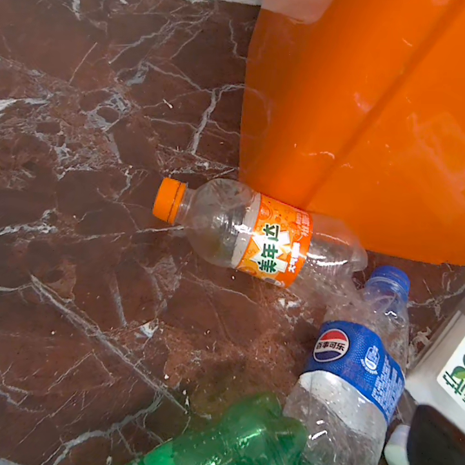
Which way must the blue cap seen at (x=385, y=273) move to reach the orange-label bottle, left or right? Left
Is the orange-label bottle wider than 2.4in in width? No
